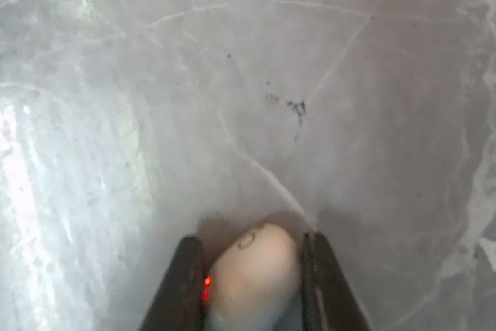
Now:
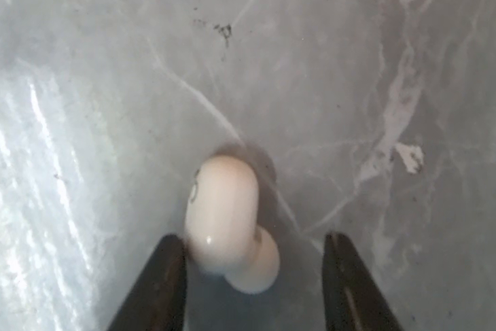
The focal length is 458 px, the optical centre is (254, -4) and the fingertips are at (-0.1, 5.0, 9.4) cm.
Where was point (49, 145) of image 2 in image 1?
[114, 223]
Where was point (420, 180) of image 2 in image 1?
out of view
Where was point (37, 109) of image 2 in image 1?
[103, 184]
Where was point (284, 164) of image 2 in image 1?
[359, 255]
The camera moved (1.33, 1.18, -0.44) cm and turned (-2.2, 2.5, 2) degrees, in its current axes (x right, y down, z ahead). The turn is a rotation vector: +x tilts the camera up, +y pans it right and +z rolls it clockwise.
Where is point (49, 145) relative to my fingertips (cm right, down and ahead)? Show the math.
In image 1: (114, 223)
Lens distortion: small
With the camera's turn undone = (114, 223) rotated by (2.2, -2.5, -2) degrees = (102, 209)
Disparity in y = 209 − 145 = 64 px
Pixels from centre = 209 − (-4) = 213 px
Depth = (focal length × move down − pixels from centre × move ahead) / disparity = (458 × 1.18 − 213 × (-0.44)) / 64 = (540.44 − (-93.72)) / 64 = 634.16 / 64 = 9.9 cm
Right of the camera ≈ -4.4 cm
Down from the camera ≈ 3.0 cm
Offset = (right, down, depth) − fingertips = (-4.4, 3.0, 9.9) − (-0.1, 5.0, 9.4) = (-4.3, -2.0, 0.5) cm
Between the fingers? maybe
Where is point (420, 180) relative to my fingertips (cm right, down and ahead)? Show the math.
In image 1: out of view, so can't triangulate
Estimated depth ≈ 11.1 cm
Right of the camera ≈ 4.0 cm
Down from the camera ≈ 4.2 cm
Offset = (right, down, depth) − fingertips = (4.0, 4.2, 11.1) − (-0.1, 5.0, 9.4) = (4.1, -0.8, 1.7) cm
Between the fingers? no
